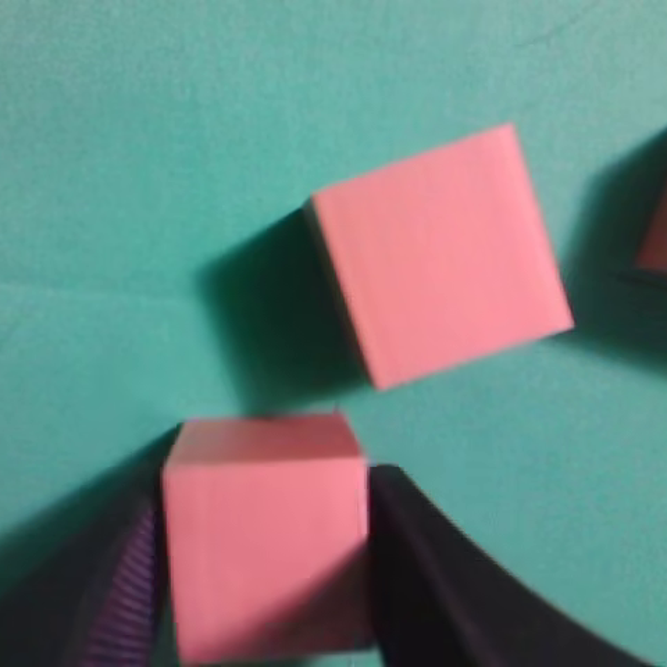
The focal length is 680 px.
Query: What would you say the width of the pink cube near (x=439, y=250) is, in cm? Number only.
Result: 3.0
